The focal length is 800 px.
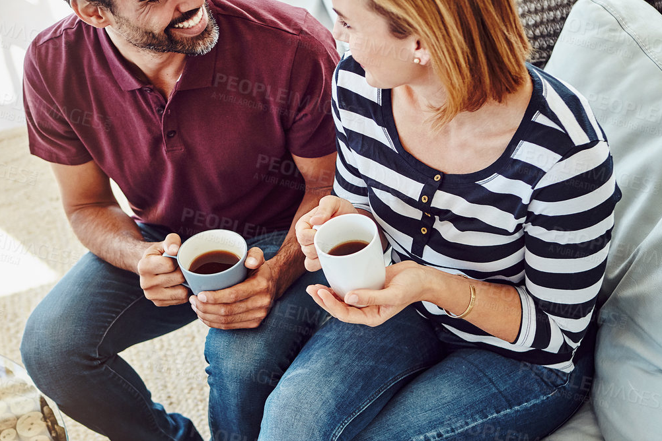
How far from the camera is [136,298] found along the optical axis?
4.87ft

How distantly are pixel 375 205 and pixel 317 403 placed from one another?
0.34m

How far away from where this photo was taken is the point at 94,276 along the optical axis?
1.48 metres

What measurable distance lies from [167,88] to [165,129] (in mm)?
77

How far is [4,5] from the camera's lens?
3.22 m

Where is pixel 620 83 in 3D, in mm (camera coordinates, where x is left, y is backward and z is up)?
(-441, -1281, 209)

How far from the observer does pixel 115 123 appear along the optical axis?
4.65ft

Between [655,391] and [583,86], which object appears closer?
[655,391]

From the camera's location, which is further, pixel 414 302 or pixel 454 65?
pixel 414 302

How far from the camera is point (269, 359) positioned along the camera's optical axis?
132cm

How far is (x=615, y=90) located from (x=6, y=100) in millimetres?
2194

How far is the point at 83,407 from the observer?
144 centimetres

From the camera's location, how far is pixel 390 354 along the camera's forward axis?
127 centimetres

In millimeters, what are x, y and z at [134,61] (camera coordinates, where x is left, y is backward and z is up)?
(342, -1379, 278)

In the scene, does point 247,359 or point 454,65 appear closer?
point 454,65

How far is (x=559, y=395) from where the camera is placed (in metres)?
1.24

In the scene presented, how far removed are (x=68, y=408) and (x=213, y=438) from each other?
29 centimetres

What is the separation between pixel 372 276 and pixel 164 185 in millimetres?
562

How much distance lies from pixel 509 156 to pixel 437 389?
373 millimetres

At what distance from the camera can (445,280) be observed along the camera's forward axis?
115 cm

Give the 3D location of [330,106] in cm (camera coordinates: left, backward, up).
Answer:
(0, -137, 19)
